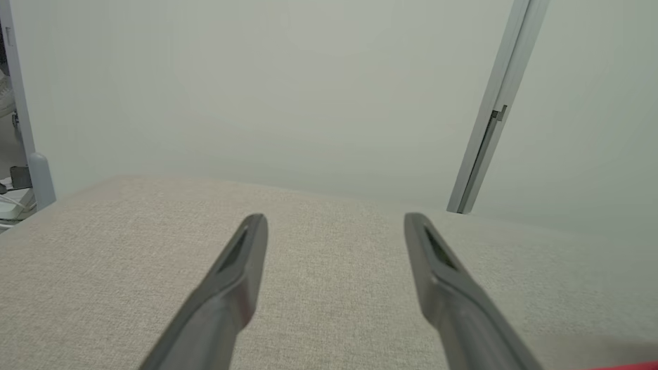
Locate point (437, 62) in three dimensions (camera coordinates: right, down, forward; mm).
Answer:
(214, -242, 667)

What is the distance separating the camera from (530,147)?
0.74 m

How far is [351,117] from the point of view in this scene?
0.72 m

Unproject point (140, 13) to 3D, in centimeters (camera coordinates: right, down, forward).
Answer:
(-34.9, -31.7, 63.5)

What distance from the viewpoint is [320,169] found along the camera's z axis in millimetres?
769

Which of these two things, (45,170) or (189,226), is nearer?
(189,226)

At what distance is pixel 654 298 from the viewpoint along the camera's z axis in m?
0.36

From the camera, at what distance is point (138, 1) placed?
0.62 m

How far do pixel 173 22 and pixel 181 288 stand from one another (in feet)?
1.81

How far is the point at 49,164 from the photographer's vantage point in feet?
2.62

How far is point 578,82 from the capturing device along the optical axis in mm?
673

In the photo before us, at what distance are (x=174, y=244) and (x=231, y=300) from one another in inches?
11.68

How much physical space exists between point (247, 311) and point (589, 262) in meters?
0.48

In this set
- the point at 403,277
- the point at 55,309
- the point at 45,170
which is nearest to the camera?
the point at 55,309

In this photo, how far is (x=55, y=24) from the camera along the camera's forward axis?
0.64 m

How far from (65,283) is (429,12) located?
0.66 metres

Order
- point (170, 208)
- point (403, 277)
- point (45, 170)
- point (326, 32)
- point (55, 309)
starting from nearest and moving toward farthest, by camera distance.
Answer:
point (55, 309) → point (403, 277) → point (170, 208) → point (326, 32) → point (45, 170)

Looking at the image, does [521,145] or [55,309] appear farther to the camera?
[521,145]

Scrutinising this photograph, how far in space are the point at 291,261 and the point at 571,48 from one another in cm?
68.9

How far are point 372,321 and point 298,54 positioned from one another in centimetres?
54.0

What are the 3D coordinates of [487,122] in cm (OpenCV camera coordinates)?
(33.9, -13.4, 72.2)

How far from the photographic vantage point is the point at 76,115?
2.409 feet

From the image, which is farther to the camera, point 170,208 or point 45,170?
point 45,170
